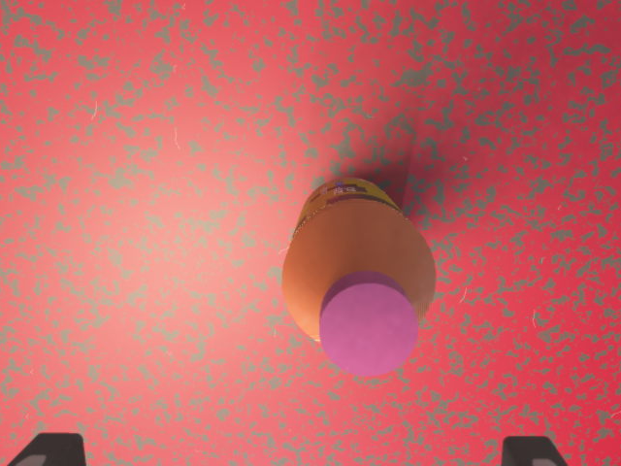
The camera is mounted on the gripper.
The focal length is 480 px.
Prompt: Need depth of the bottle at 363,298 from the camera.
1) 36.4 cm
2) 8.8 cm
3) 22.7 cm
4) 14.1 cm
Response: 4

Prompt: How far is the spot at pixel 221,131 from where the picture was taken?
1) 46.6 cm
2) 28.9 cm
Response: 2

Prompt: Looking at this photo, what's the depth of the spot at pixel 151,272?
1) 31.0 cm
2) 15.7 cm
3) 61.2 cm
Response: 1

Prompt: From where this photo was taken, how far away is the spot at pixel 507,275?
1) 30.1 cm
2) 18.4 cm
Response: 1

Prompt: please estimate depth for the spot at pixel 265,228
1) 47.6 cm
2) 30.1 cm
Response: 2

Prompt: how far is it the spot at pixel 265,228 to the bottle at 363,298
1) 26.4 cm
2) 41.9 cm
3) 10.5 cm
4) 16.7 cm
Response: 4

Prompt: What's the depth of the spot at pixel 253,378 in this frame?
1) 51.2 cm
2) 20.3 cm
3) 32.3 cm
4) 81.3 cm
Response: 3

